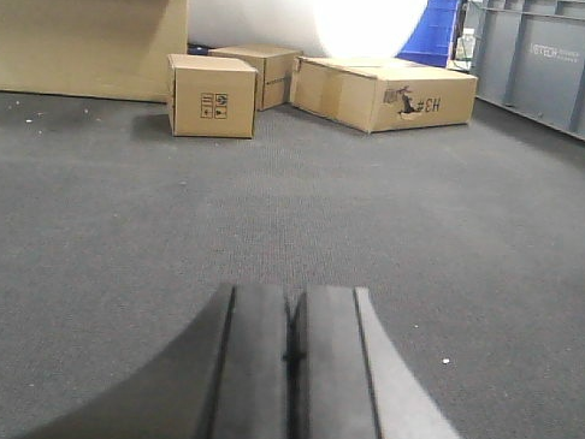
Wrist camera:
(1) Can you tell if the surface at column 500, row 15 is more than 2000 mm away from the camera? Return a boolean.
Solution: false
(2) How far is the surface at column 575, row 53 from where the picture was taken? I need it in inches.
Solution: 38.6 in
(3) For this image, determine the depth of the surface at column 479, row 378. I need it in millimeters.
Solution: 361 mm
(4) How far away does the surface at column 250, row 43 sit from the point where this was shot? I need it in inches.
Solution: 45.2 in
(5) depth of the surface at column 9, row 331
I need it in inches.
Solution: 14.2 in
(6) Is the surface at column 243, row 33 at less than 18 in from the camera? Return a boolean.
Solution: false
